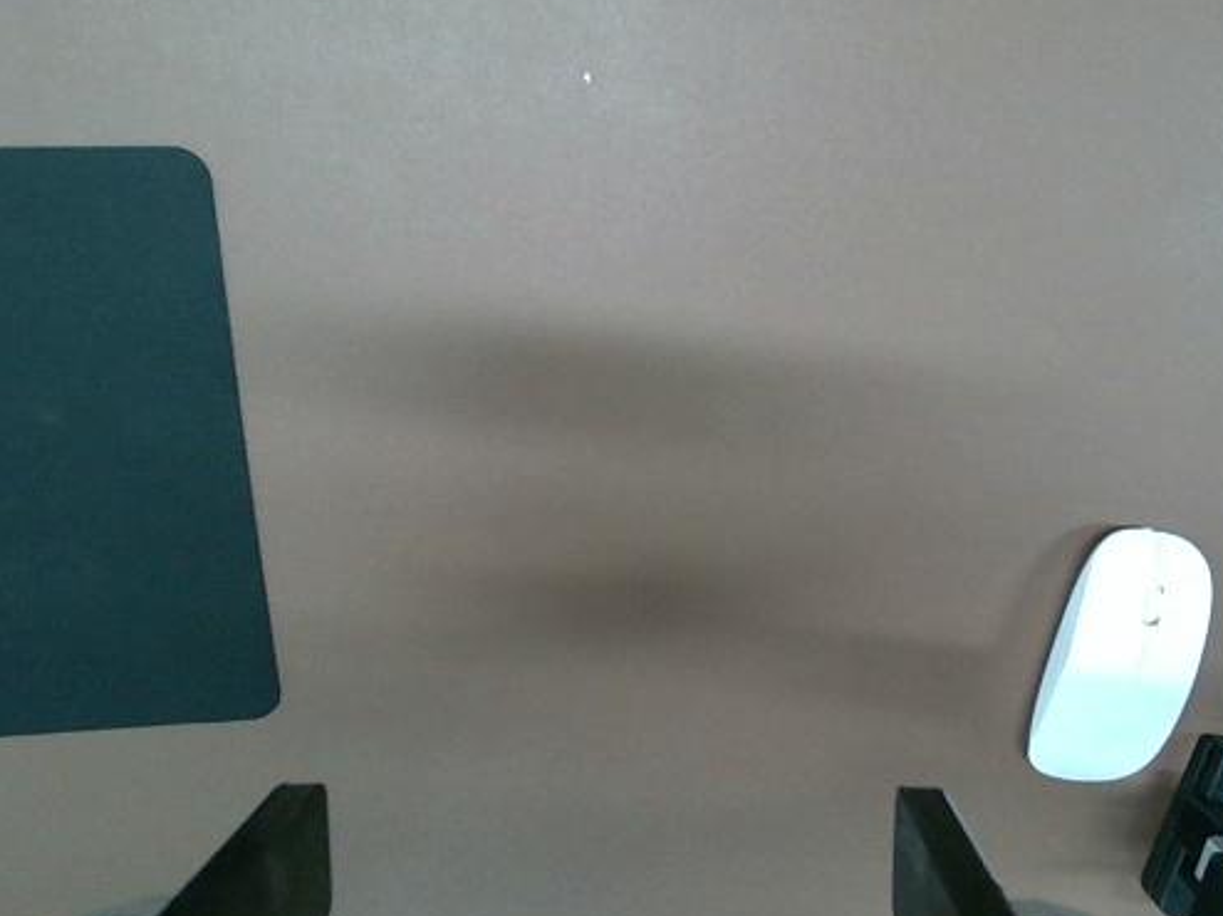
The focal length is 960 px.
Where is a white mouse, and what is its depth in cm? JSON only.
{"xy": [1137, 620], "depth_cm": 37.1}
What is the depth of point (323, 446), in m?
0.340
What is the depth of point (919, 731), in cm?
40.0
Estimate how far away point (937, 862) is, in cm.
12.3
